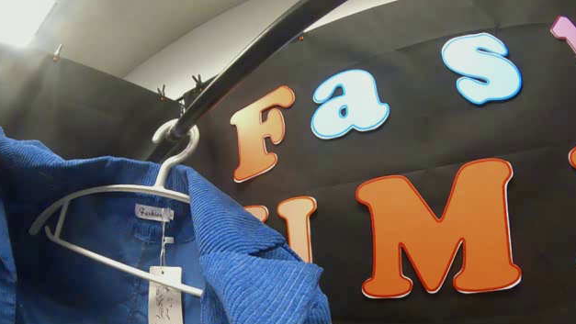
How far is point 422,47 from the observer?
75.5 centimetres

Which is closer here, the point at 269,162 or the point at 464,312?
the point at 464,312

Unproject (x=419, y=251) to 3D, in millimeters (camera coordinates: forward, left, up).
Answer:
(589, -304, -217)

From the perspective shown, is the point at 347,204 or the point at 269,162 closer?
the point at 347,204

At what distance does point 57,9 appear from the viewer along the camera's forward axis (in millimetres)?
1549

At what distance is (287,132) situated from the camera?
98.0 centimetres

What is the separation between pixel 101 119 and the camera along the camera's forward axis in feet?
3.419

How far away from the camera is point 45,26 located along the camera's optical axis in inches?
64.26

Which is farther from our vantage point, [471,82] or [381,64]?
[381,64]

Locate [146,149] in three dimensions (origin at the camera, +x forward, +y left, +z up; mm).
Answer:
(1185, 616, 78)

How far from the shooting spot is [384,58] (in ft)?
2.718

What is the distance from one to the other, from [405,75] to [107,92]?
3.864 ft

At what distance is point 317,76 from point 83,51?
241.2 cm

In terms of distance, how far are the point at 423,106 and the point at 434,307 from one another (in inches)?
21.41

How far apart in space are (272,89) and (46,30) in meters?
2.319

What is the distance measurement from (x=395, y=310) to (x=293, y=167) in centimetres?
55.3

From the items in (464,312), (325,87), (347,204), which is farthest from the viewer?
(325,87)

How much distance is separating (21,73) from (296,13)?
4.075 feet

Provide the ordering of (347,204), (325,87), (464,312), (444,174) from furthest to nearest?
(325,87) > (347,204) > (444,174) > (464,312)

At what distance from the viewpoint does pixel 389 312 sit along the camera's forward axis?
0.570 m

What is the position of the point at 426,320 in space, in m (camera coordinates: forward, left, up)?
(0.510, -0.325, -0.378)

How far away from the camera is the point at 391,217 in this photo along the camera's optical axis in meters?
0.662

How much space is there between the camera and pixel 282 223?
86.2 centimetres
